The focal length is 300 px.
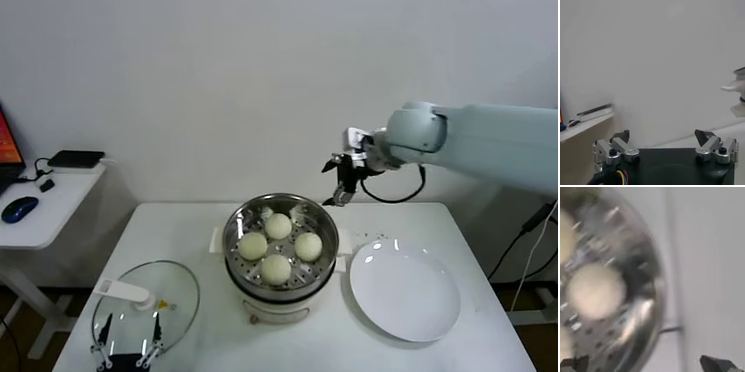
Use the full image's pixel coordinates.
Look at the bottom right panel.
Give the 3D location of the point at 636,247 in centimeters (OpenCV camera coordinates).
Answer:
(-2.3, -4.3, 40.5)

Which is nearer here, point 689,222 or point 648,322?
point 648,322

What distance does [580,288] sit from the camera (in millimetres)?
377

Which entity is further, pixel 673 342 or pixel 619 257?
pixel 673 342

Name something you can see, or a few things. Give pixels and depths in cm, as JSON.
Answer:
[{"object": "baozi", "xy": [595, 292], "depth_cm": 37.9}]

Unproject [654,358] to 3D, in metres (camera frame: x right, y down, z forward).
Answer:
(0.002, 0.152, 0.560)

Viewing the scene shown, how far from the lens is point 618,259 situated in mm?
421

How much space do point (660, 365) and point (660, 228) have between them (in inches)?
11.66

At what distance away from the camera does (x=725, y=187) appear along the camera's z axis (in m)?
0.59

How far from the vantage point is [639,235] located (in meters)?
0.40

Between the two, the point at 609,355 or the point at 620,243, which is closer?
the point at 609,355

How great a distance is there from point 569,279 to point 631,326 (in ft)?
0.34

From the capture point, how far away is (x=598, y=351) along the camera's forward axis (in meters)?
0.38

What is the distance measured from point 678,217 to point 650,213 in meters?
0.07

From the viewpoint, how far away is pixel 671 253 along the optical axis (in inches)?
25.79

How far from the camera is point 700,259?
625 millimetres

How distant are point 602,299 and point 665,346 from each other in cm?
24.1

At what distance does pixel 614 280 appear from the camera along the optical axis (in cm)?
39.0
